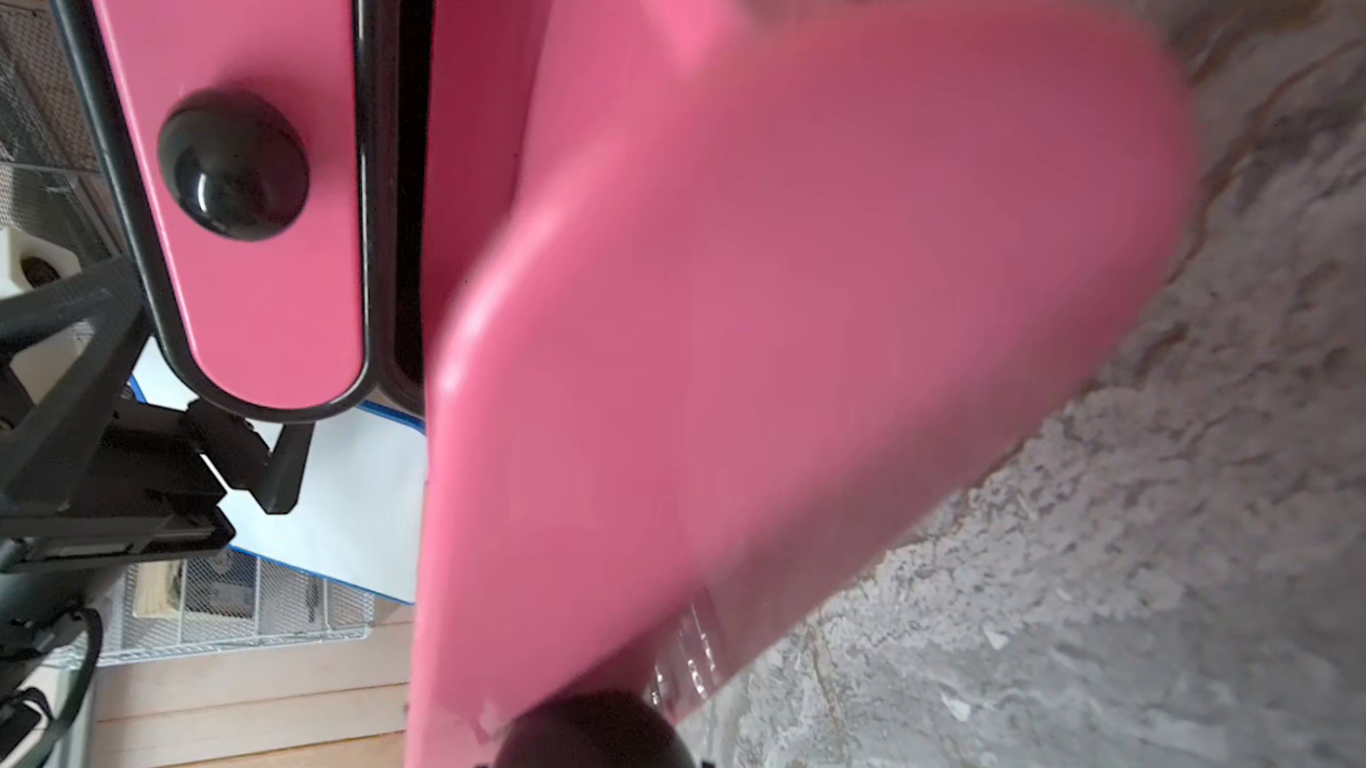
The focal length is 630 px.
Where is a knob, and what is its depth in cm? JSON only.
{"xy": [233, 154], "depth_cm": 12.8}
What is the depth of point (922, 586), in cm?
15.3
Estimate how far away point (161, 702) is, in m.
0.68
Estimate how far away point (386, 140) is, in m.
0.15
